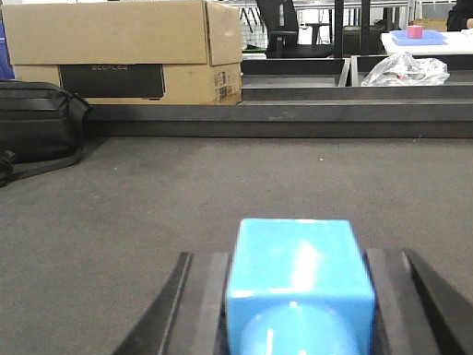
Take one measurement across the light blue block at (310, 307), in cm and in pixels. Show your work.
Physical size: about 2.8 cm
Edge pixels: (226, 307), (373, 307)
Size in pixels = 373 - 226 = 147 px
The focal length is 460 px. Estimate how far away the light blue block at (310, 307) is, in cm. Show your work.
Depth = focal length * physical size / size in pixels = 460 * 2.8 / 147 = 8.8 cm
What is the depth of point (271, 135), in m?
0.983
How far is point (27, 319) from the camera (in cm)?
50.6
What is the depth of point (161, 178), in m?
0.828
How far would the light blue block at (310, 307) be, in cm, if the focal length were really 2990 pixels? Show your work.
Depth = focal length * physical size / size in pixels = 2990 * 2.8 / 147 = 57.0 cm
